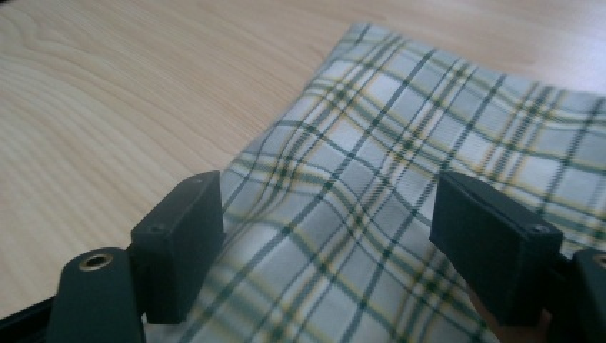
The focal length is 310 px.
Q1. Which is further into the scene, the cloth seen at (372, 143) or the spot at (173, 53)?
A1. spot at (173, 53)

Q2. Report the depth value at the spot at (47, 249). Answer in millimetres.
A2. 132

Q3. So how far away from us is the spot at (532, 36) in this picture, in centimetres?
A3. 20.1

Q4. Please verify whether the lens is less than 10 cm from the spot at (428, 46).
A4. no

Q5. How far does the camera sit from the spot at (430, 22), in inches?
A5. 8.6

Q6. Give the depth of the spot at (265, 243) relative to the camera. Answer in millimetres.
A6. 120

